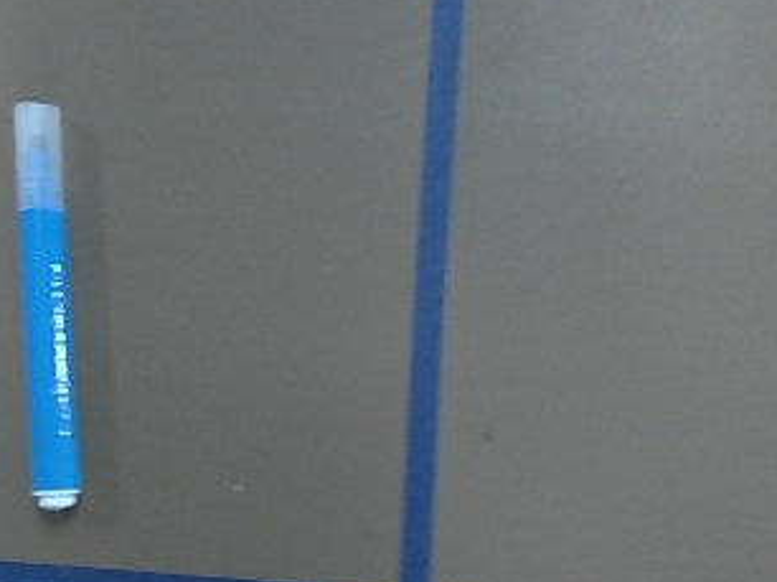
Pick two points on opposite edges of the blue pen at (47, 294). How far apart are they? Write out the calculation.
Actual size ≈ 13.5 cm
Endpoints: (38, 102), (58, 510)
Size in the image = √((58 − 38)² + (510 − 102)²) = 408 px
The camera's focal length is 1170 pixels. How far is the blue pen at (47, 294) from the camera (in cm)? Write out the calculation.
Depth = focal length × actual size ÷ size in the image = 1170 × 13.5 ÷ 408 = 38.7 cm
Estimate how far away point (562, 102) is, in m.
0.38
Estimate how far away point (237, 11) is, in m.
0.39
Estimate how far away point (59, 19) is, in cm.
39.9
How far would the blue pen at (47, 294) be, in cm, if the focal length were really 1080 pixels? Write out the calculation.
Depth = focal length × actual size ÷ size in the image = 1080 × 13.5 ÷ 408 = 35.7 cm
